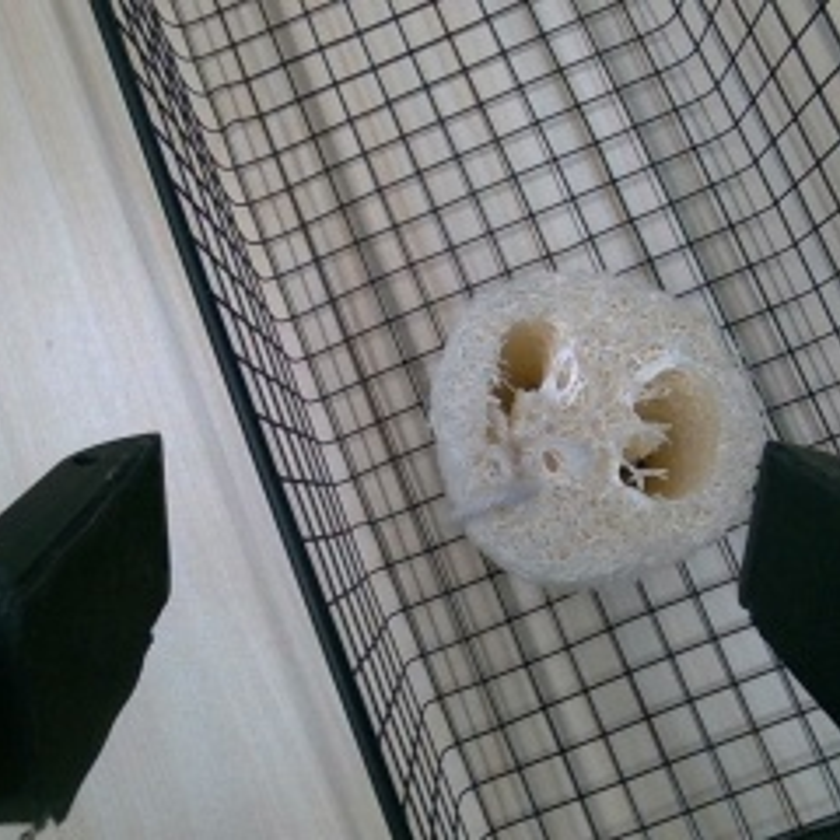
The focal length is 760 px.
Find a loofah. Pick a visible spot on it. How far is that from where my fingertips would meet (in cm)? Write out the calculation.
Where the fingertips would meet: at (440, 464), depth ≈ 11.2 cm
Loofah: at (593, 428), depth ≈ 13.9 cm
Forward = object depth - fingertip depth = 13.9 - 11.2 = 2.7 cm
Right of the fingertips ≈ 3.0 cm
Down from the fingertips ≈ -0.5 cm
Distance = √(forward² + right² + down²) = √(2.7² + 3.0² + (-0.5)²) = 4.1 cm
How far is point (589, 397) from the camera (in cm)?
14.1
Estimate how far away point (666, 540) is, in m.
0.133
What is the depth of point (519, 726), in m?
0.212
